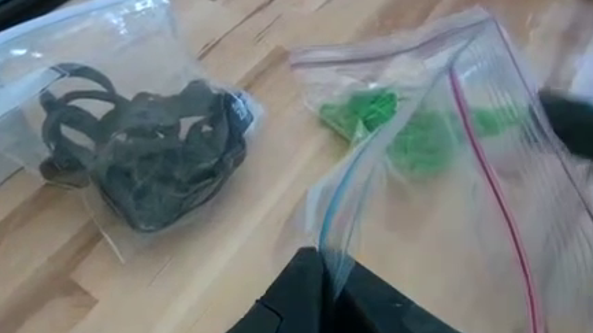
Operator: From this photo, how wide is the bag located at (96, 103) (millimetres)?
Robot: 147
